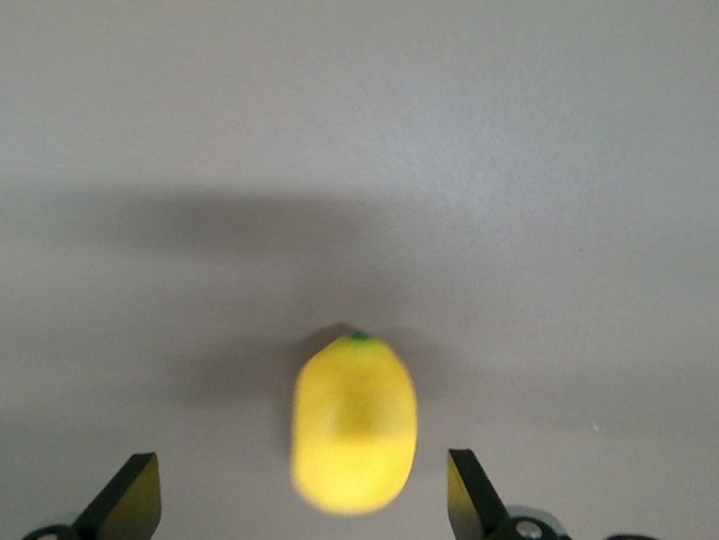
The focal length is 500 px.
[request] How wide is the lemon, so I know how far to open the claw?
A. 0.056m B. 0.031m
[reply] A. 0.056m
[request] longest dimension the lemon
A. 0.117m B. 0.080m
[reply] B. 0.080m
